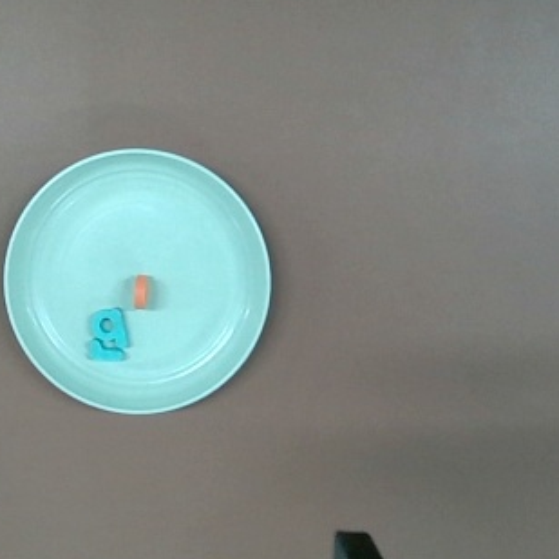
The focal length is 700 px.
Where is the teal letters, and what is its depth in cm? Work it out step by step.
Pixel: (109, 337)
Opposite edges: (109, 308), (109, 360)
Span in pixels = 360 - 308 = 52 px
True span ≈ 4.1 cm
Depth = focal length * true span / span in pixels = 700 * 4.1 / 52 = 55.2 cm
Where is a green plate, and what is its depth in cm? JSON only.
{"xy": [212, 234], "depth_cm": 53.2}
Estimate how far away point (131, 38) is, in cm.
52.1
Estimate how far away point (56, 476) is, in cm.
57.0
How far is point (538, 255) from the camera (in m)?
0.537
